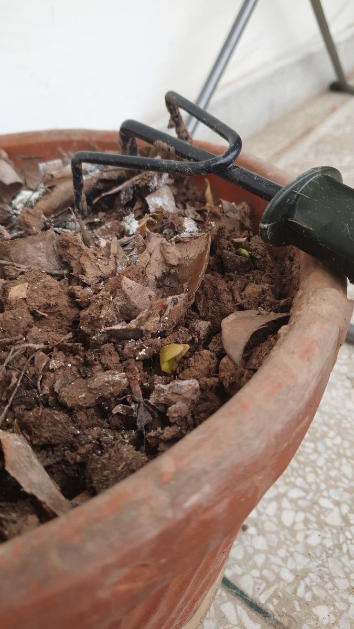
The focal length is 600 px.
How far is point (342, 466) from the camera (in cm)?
48.4
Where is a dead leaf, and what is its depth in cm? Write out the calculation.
Pixel: (168, 283)
Opposite edges: (135, 337), (203, 235)
Size in pixels = √((203 - 135)² + (337 - 235)²) = 123 px
Physical size ≈ 7.1 cm
Depth = focal length × physical size / size in pixels = 600 × 7.1 / 123 = 34.6 cm
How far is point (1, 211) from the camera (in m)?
0.430
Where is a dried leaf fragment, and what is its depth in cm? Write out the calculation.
Pixel: (244, 329)
Opposite edges: (223, 345), (285, 312)
Size in pixels = √((285 - 223)² + (345 - 312)²) = 70 px
Physical size ≈ 3.6 cm
Depth = focal length × physical size / size in pixels = 600 × 3.6 / 70 = 30.9 cm
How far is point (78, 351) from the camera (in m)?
0.319
